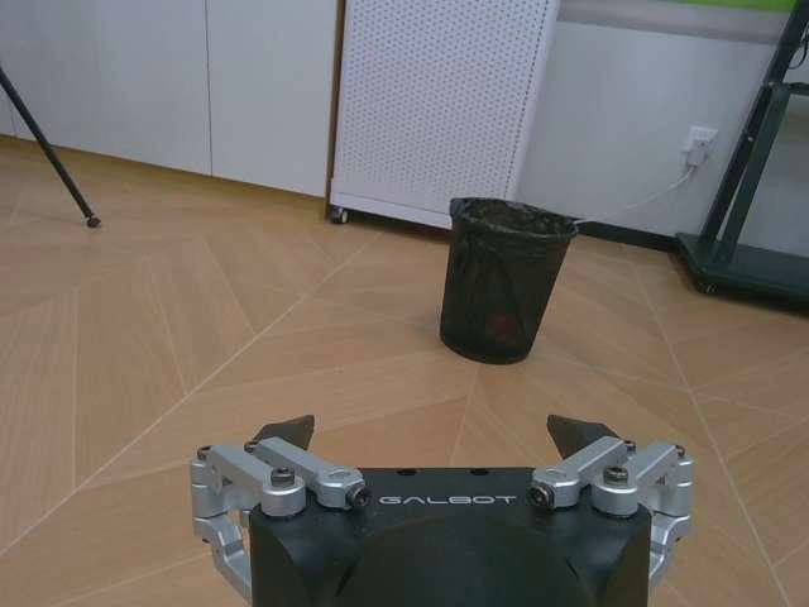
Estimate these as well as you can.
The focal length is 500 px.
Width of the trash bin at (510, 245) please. approx. 18.8 cm
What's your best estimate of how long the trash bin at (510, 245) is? approx. 32.2 cm
